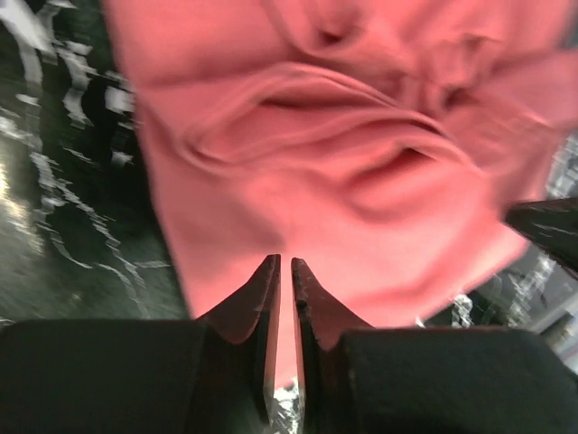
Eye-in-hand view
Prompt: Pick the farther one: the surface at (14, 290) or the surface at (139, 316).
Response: The surface at (139, 316) is farther.

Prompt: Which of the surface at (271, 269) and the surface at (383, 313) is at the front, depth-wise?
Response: The surface at (271, 269) is in front.

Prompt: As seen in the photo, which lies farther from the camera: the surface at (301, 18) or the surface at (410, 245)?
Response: The surface at (410, 245) sits farther back.

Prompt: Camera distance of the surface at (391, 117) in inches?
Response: I'd say 5.8 in.

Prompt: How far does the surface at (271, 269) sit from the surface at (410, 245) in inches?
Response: Looks like 4.2 in.

